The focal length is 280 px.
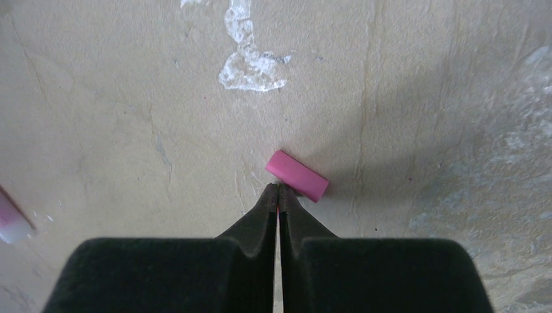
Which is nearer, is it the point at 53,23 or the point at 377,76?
the point at 377,76

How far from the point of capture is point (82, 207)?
236 mm

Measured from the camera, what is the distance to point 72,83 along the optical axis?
0.562ft

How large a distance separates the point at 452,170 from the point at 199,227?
6.10 inches

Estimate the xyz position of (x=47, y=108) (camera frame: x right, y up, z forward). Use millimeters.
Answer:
(-161, 36, 191)

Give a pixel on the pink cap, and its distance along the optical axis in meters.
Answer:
[297, 177], 0.138 meters

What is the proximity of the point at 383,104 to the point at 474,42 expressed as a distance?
36mm

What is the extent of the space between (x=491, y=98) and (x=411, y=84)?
28 mm

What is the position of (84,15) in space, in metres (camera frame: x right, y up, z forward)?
(-0.103, 0.075, 0.145)

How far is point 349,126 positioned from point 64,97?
0.595ft

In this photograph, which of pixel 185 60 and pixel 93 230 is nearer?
pixel 185 60

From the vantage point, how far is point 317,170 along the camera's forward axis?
139mm

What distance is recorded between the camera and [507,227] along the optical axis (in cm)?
11.9

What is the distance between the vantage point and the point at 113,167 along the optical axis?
19.6 centimetres

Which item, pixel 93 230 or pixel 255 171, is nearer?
pixel 255 171

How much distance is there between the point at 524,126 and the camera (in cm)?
10.0

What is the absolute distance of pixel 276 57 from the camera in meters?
0.12

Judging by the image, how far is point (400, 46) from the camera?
103 millimetres
